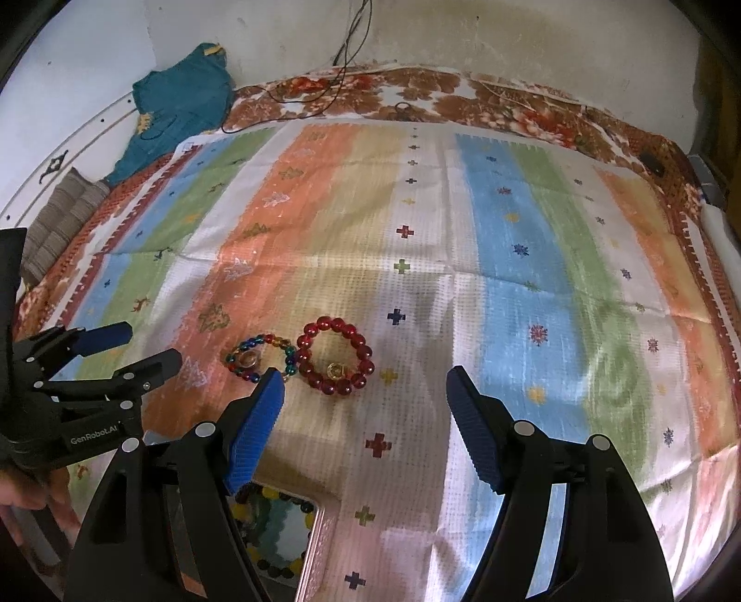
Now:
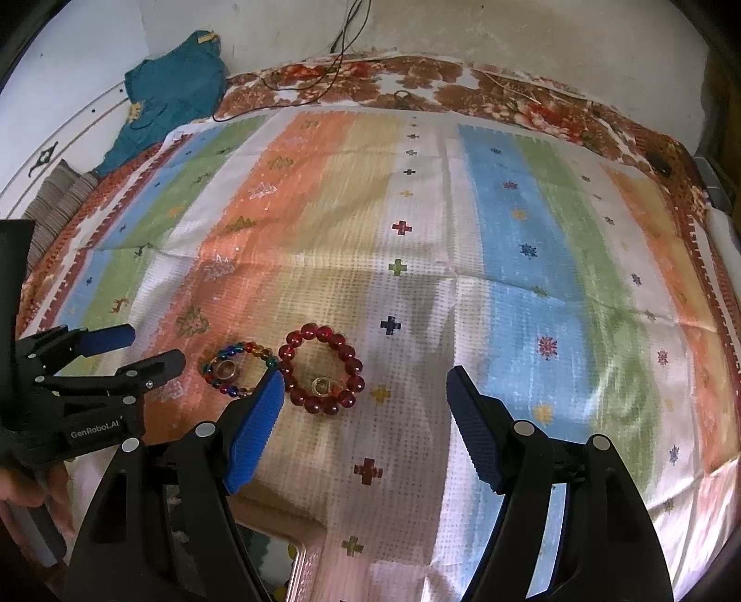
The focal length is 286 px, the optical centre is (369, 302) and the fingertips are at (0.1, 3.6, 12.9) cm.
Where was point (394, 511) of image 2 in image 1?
[402, 481]
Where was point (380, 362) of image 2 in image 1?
[388, 349]
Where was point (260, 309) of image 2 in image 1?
[278, 304]
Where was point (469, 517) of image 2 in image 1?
[472, 487]
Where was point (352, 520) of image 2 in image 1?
[364, 491]
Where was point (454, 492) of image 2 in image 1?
[457, 462]
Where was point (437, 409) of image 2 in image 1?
[440, 387]
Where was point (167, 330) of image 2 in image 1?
[190, 325]
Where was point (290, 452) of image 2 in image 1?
[307, 430]
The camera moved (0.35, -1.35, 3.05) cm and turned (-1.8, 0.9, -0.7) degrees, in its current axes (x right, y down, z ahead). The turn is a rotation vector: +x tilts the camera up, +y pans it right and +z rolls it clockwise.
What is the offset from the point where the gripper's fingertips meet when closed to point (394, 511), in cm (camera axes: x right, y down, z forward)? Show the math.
Match in image 1: (402, 481)
Lens distortion: too large to triangulate
Estimated depth ≈ 15.2 cm
Right of the camera ≈ 1.6 cm
Down from the camera ≈ 13.9 cm
From the fingertips = (right, down, depth) − fingertips = (1.6, 13.9, 15.2) − (0.1, 3.6, 12.9) = (1.5, 10.3, 2.3) cm
Would closing now pinch that exact spot? no
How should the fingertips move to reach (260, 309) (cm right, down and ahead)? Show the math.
Match in image 1: (278, 304)
Lens distortion: small
Corrected for the turn = (278, 304) rotated by (1.8, -0.9, 0.7) degrees = (273, 294)
Disparity in y = 294 − 309 = -15 px
Pixels from centre = 294 − 302 = -8 px
Depth = (focal length × move down − pixels from centre × move ahead) / disparity = (286 × (-1.35) − (-8) × 3.05) / (-15) = (-386.1 − (-24.4)) / (-15) = -361.7 / (-15) = 24.1 cm
Right of the camera ≈ -9.8 cm
Down from the camera ≈ 0.6 cm
From the fingertips = (right, down, depth) − fingertips = (-9.8, 0.6, 24.1) − (0.1, 3.6, 12.9) = (-9.9, -3.0, 11.2) cm
Would closing now pinch that exact spot? no
